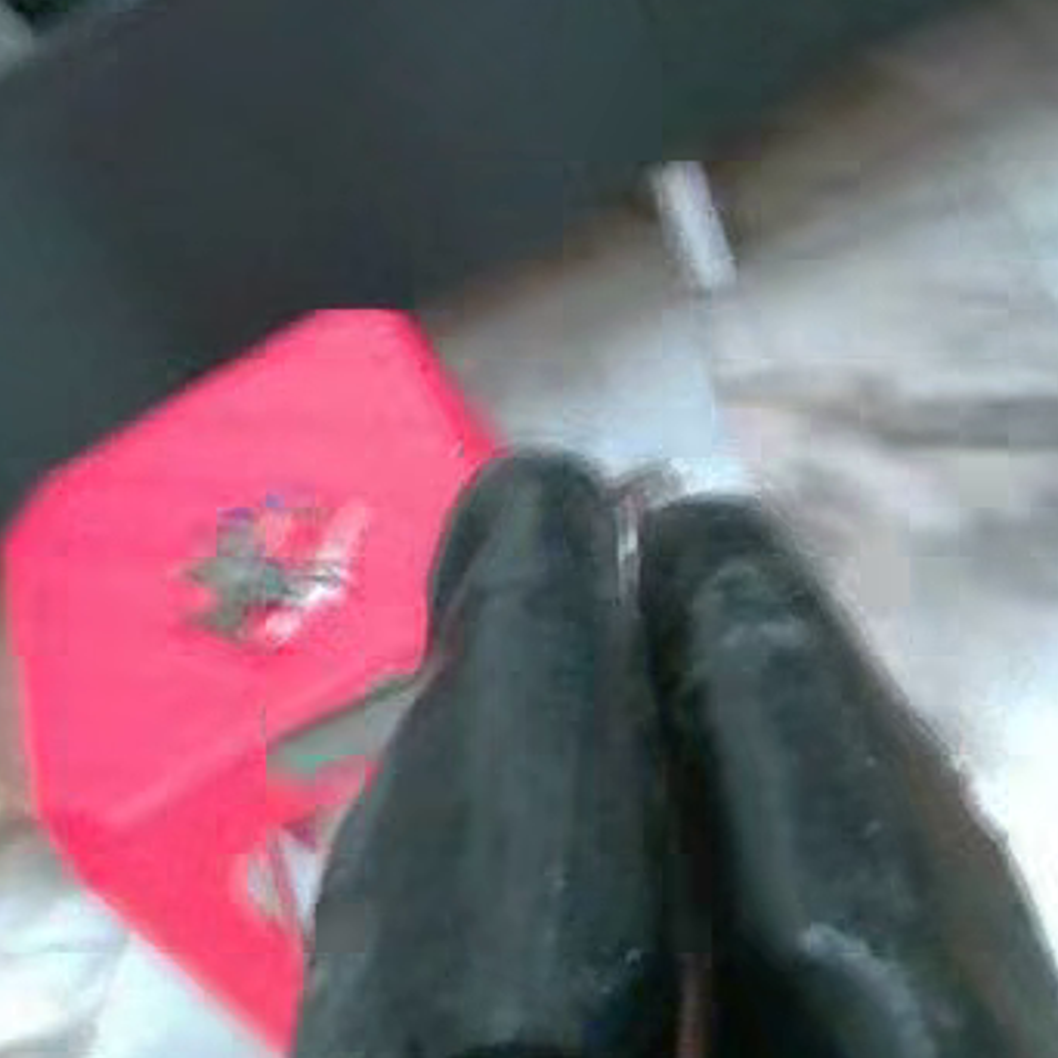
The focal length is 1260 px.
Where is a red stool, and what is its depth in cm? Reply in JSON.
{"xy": [215, 570], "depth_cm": 63.6}
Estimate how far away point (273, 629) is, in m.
0.60
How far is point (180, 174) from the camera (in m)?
0.97
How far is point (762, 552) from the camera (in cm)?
7.9
